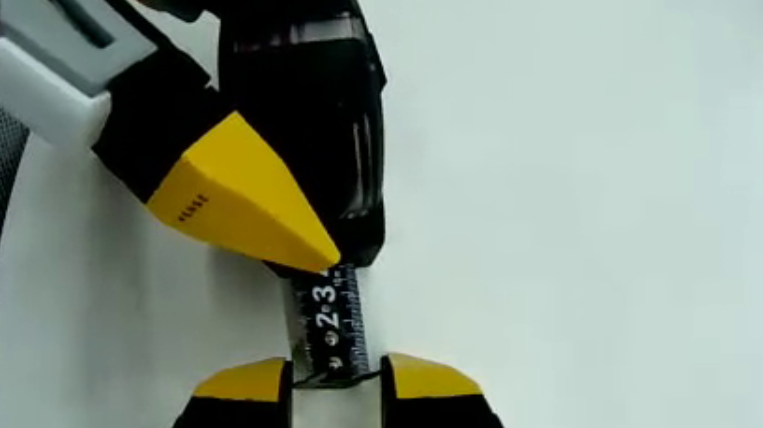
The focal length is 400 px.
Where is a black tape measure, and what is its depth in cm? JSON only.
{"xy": [331, 344], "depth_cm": 12.2}
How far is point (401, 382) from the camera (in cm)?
8.8
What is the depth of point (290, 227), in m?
0.092
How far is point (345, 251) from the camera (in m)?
0.128
